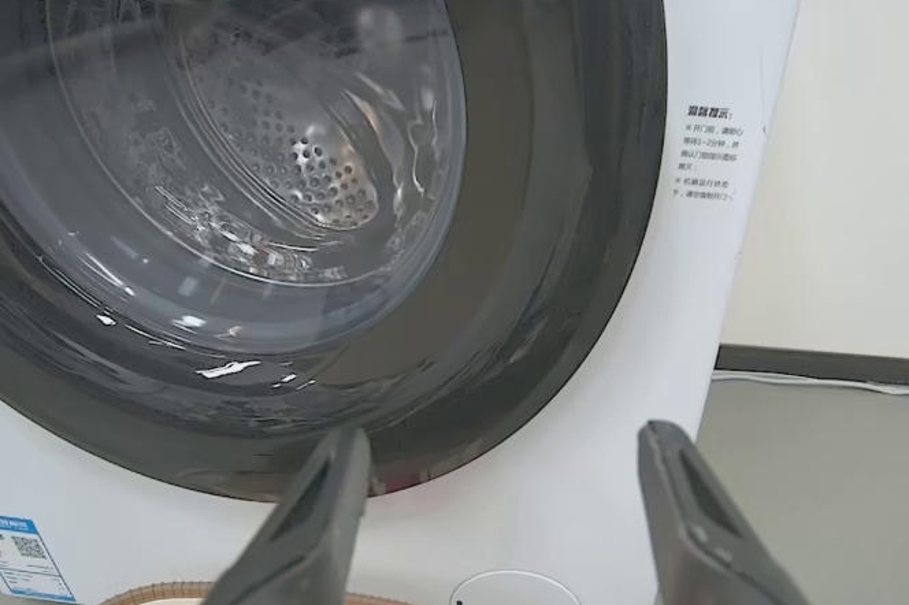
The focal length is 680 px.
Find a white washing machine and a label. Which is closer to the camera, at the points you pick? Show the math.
White washing machine: at (264, 119), depth ≈ 42.0 cm
Label: at (702, 181), depth ≈ 37.6 cm
Compare the depths: 37.6 < 42.0
Answer: label
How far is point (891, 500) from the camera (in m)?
0.84
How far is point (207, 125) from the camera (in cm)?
42.5
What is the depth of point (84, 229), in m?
0.44
